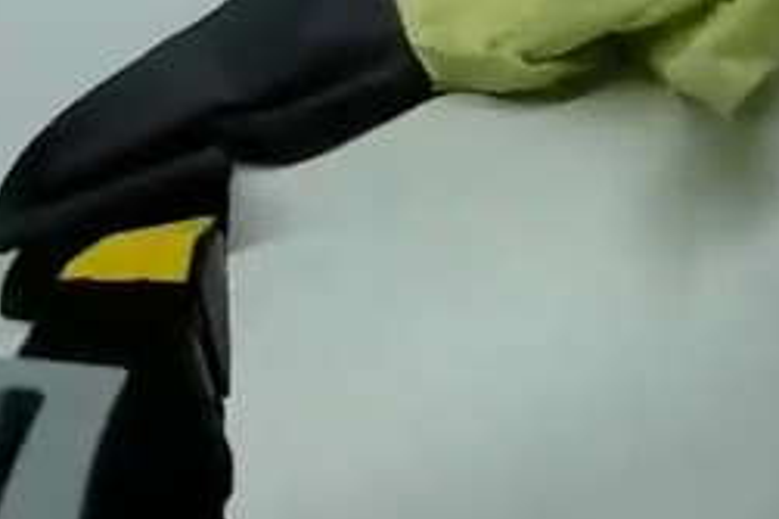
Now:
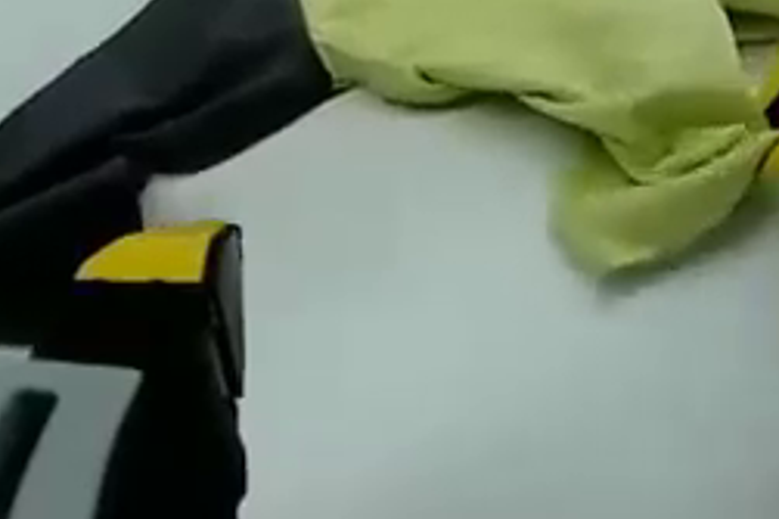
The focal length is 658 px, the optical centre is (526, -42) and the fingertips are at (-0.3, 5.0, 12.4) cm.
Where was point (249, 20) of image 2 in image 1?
[344, 18]
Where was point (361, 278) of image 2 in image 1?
[452, 273]
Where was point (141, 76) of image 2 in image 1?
[231, 67]
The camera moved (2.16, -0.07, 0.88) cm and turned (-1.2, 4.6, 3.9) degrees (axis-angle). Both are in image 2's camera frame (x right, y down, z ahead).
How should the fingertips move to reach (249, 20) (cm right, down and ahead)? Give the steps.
In image 1: (344, 18)
Lens distortion: too large to triangulate
Estimated depth ~ 30.5 cm
Right of the camera ~ -13.7 cm
Down from the camera ~ 3.1 cm
From the fingertips = (right, down, depth) - fingertips = (-13.7, 3.1, 30.5) - (-0.3, 5.0, 12.4) = (-13.4, -1.9, 18.1) cm
Between the fingers? no
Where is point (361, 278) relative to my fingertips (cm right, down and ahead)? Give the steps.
In image 1: (452, 273)
Lens distortion: too large to triangulate
Estimated depth ~ 20.5 cm
Right of the camera ~ -5.8 cm
Down from the camera ~ 11.2 cm
From the fingertips = (right, down, depth) - fingertips = (-5.8, 11.2, 20.5) - (-0.3, 5.0, 12.4) = (-5.5, 6.2, 8.1) cm
Between the fingers? no
